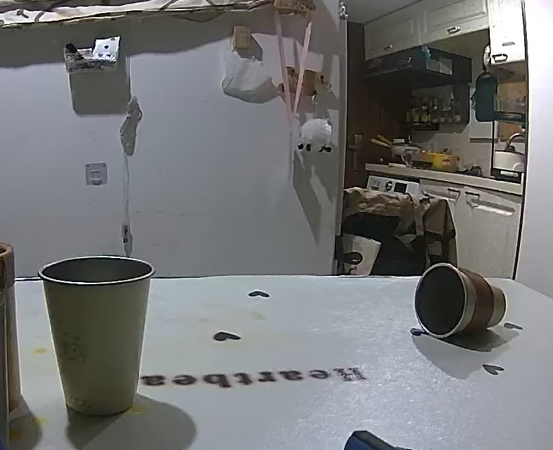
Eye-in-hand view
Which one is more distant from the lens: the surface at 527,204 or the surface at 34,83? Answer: the surface at 527,204
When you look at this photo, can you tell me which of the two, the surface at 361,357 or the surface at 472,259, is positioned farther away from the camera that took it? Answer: the surface at 472,259
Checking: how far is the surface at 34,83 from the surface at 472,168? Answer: 2.61 meters
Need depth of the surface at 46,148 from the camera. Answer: 1.21 meters
